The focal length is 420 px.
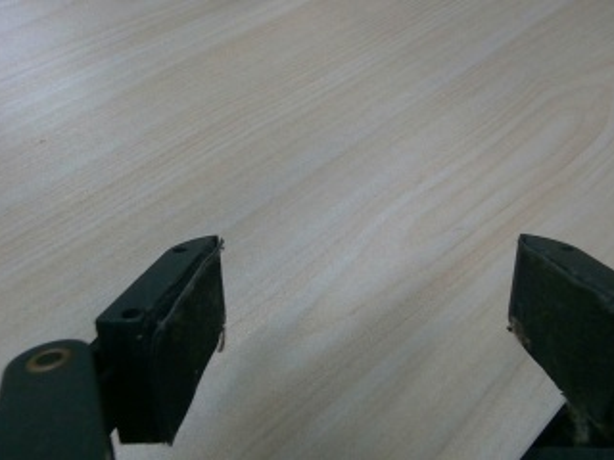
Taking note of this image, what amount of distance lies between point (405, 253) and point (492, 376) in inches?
1.81

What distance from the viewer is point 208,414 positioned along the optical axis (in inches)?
4.59

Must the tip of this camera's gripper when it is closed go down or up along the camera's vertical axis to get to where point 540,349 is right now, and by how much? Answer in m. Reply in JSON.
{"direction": "down", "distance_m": 0.018}

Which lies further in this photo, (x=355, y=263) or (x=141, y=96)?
(x=141, y=96)

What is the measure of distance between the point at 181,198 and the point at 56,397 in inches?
3.97

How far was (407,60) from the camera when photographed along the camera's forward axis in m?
0.18

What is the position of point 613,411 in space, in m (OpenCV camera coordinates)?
(0.051, 0.030, 0.065)

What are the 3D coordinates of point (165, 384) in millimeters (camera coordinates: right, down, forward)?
(-22, 25, 68)

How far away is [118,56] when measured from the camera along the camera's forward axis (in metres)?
0.18

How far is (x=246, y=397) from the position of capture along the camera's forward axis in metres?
0.12

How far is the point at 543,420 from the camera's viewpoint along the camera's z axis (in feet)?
0.38

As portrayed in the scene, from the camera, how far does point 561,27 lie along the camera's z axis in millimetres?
198

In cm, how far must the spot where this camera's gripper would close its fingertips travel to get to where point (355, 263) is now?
2.6

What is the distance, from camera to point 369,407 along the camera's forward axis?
4.61 inches

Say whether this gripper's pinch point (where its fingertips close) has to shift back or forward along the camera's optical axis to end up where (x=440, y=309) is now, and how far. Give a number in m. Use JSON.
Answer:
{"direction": "forward", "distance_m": 0.018}

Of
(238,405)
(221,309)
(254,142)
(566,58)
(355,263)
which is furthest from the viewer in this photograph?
(566,58)

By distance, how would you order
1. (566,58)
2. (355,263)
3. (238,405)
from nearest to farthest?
1. (238,405)
2. (355,263)
3. (566,58)

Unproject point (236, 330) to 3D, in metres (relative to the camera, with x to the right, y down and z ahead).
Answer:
(-0.021, 0.031, 0.128)

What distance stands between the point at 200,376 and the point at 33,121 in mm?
138

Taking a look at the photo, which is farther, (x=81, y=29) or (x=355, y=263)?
(x=81, y=29)

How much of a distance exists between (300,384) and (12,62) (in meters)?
0.18

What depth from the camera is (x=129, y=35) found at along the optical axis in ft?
0.63

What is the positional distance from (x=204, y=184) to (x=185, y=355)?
0.287 feet

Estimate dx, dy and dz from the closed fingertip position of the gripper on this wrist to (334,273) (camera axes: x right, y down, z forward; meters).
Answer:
(-0.008, 0.007, 0.024)

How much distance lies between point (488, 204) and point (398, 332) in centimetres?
6.1

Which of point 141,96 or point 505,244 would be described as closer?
point 505,244

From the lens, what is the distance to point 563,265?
0.08 meters
